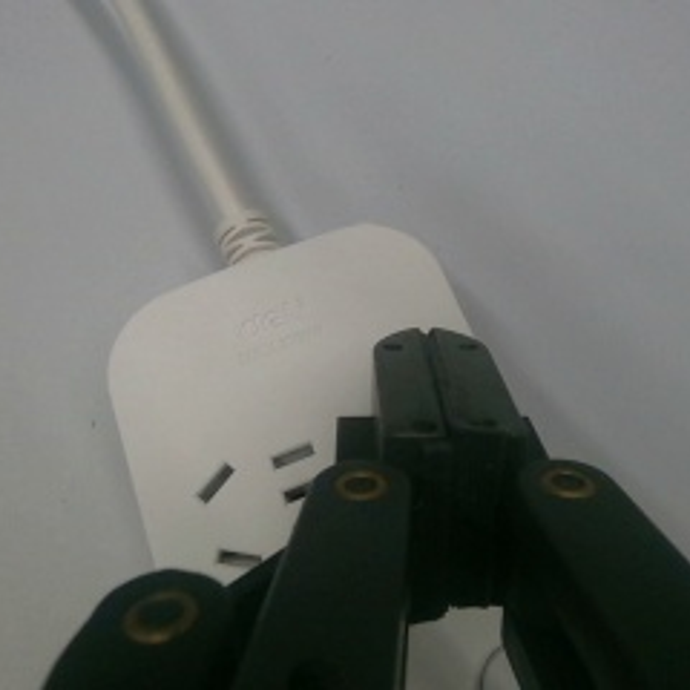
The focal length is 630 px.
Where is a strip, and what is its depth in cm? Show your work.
Location: (222, 389)
Opposite edges: (138, 510), (386, 227)
Apparent size = √((386 - 138)² + (510 - 227)²) = 376 px
True size ≈ 7.0 cm
Distance from the camera = focal length × true size / apparent size = 630 × 7.0 / 376 = 11.7 cm
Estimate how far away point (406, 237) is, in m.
0.123
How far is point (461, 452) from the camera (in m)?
0.074
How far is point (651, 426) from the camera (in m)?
0.141
